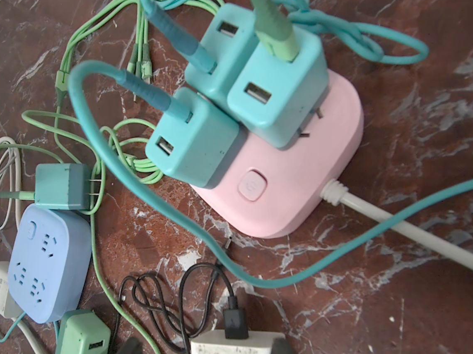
Query: For a person facing the camera, which one is on their left, the plug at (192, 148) or the pink rounded power strip?
Result: the pink rounded power strip
Query: Would light from a torch held at the plug have to travel left or right across the picture to reach the pink rounded power strip?
Result: right
Query: Reading the picture as a north-up map, is the light blue socket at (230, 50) further north than the plug?
Result: yes
Query: Which has less clearance from the photo's bottom edge, the light blue socket or the pink rounded power strip?
Result: the pink rounded power strip
